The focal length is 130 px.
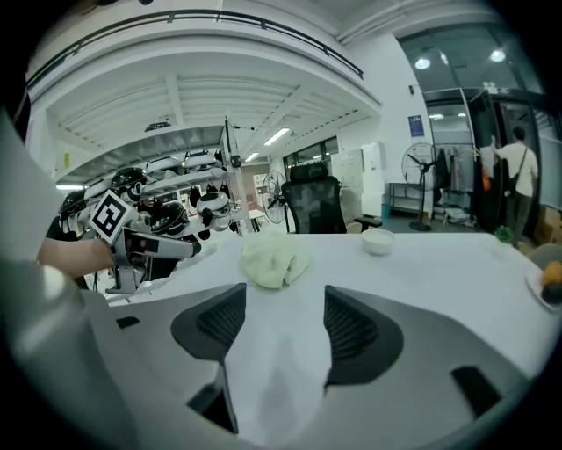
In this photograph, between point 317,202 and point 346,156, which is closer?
point 317,202

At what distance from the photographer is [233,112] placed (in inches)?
83.35

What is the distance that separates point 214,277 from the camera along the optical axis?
1.134 feet

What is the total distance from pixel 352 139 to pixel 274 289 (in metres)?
3.951

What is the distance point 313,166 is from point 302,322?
1.177 meters

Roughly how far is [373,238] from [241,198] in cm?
101.0

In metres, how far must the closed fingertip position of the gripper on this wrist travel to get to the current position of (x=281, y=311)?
0.159

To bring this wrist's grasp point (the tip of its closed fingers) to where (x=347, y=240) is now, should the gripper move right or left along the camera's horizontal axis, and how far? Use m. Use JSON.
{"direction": "right", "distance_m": 0.231}

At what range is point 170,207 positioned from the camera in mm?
1003

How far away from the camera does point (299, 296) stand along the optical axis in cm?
24.9

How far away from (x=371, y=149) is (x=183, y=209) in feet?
11.424

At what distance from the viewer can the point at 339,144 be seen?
10.671 ft

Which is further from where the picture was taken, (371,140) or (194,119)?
(371,140)

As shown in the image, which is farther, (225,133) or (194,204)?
(194,204)

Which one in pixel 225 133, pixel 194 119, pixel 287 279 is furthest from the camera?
pixel 194 119

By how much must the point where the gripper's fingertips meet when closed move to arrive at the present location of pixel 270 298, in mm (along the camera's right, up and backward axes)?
(-19, -104, -148)

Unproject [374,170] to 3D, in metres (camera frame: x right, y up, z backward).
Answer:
(1.934, 1.103, -2.354)

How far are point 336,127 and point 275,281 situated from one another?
170.13 inches

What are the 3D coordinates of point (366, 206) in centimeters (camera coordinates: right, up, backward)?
(190.2, 37.2, -269.5)

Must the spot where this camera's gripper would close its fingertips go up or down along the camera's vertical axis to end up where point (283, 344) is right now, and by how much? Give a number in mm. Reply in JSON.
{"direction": "down", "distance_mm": 129}

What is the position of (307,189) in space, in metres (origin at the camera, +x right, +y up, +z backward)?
(0.218, 0.293, -1.110)

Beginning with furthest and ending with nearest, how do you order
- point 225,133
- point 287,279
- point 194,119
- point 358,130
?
point 358,130, point 194,119, point 225,133, point 287,279

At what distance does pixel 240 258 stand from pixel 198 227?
30.10 inches

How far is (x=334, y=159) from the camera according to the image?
3.178 metres

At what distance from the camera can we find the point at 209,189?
145.4 centimetres

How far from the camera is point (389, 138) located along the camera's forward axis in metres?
2.097

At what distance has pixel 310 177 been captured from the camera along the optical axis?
3.679 ft
